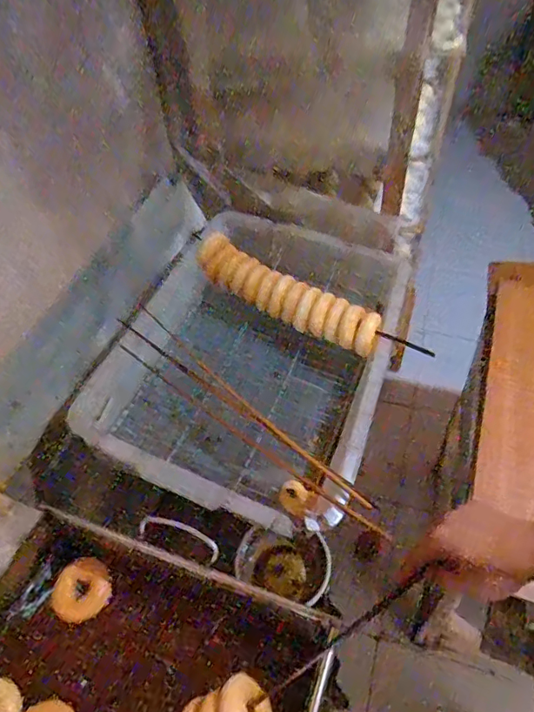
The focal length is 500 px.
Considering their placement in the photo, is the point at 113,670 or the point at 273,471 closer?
the point at 113,670

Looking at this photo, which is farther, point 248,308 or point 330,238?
point 330,238

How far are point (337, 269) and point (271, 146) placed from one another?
0.333 metres

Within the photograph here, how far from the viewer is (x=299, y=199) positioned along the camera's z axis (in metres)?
1.147

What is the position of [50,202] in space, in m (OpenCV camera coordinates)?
(-0.383, -0.271, 0.877)

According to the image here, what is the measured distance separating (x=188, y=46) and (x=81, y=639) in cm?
102.2

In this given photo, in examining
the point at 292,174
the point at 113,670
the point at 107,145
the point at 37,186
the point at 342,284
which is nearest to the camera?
the point at 113,670

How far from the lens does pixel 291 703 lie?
63.1 cm

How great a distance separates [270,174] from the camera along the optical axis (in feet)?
3.714

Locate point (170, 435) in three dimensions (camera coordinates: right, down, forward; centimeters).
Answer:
(-17.8, 14.6, 91.2)

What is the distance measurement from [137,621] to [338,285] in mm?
871

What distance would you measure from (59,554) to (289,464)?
0.386 metres

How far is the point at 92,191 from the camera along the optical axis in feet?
3.099

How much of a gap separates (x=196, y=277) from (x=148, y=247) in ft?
0.382

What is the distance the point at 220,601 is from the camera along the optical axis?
2.412 feet

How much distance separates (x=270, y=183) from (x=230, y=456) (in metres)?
0.637

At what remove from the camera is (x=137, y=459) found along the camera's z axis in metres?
0.792

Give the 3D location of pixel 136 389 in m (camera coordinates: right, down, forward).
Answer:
(-0.238, 0.061, 0.906)

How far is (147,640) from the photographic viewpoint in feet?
2.418

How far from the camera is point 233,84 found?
0.956m

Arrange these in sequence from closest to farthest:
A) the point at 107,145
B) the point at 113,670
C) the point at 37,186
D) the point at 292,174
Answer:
1. the point at 113,670
2. the point at 37,186
3. the point at 107,145
4. the point at 292,174

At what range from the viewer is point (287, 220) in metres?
1.204
